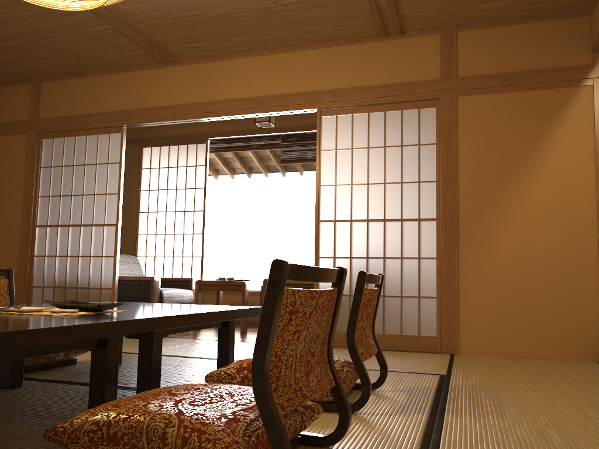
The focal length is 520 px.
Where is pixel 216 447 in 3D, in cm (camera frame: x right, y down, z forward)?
(-19, 49, 119)

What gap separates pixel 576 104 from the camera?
370 centimetres

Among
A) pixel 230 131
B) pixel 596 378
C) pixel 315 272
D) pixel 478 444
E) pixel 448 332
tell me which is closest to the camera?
pixel 315 272

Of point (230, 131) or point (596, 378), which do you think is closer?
point (596, 378)

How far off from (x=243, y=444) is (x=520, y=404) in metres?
1.47

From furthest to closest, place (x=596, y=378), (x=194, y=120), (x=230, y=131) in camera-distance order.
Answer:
(x=230, y=131), (x=194, y=120), (x=596, y=378)

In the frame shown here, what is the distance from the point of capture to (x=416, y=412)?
2.02m

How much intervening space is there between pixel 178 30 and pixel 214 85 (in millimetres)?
583

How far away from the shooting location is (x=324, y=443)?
155 centimetres

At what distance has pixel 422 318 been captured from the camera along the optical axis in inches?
267

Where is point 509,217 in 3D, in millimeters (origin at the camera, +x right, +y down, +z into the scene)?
(1523, -124, 3768)

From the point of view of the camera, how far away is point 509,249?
12.3ft

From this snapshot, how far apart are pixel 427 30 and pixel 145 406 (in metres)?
3.68

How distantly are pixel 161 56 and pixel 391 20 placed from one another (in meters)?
2.07

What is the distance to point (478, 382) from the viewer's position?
268 centimetres

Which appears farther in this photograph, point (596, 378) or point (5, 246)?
point (5, 246)

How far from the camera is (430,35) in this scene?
407 centimetres

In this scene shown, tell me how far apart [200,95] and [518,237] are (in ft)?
9.59

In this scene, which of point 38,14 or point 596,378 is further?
point 38,14

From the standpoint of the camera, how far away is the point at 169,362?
3.14 metres

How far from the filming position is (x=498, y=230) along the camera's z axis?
12.4ft

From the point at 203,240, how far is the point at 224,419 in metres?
5.19

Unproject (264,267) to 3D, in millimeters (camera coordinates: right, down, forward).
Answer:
(-863, 795, 12641)
